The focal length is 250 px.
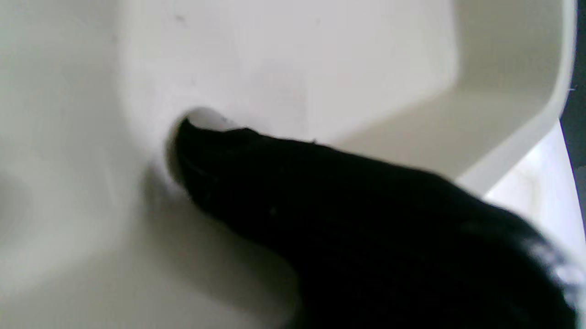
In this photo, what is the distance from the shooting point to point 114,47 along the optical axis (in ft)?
0.341

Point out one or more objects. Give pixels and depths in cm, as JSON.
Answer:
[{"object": "tray wall", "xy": [321, 68], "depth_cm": 15.1}]

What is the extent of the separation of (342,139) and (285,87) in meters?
0.051

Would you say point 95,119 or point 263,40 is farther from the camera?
point 263,40

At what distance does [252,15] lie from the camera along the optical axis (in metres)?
0.127

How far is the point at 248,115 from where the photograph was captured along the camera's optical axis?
131 mm

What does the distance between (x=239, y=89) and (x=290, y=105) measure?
3.1 centimetres

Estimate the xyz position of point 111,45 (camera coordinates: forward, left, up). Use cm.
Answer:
(10.4, 7.3, 5.0)

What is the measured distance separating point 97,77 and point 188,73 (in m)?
0.036

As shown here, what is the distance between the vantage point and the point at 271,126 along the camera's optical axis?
138mm

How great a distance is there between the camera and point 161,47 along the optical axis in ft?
0.367

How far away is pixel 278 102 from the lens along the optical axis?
0.139 metres

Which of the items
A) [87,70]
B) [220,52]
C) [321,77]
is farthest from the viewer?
[321,77]

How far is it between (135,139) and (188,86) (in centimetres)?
3.4

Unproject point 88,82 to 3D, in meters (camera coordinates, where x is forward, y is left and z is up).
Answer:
(0.101, 0.081, 0.034)

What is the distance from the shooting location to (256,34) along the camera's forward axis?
0.129 meters

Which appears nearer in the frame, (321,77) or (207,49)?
(207,49)

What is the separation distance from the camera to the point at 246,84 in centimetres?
12.9
